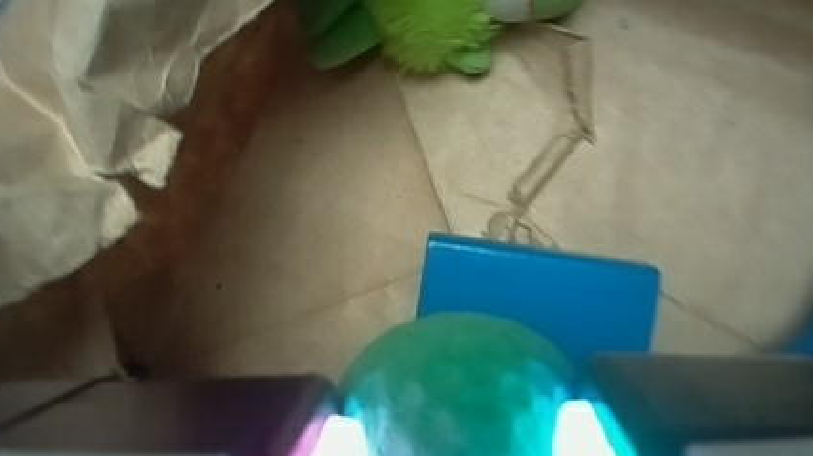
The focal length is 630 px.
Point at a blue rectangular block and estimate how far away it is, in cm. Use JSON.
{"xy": [594, 306], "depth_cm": 16.6}
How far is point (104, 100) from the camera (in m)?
0.108
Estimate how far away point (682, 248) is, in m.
0.176
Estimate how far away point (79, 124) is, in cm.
10.6
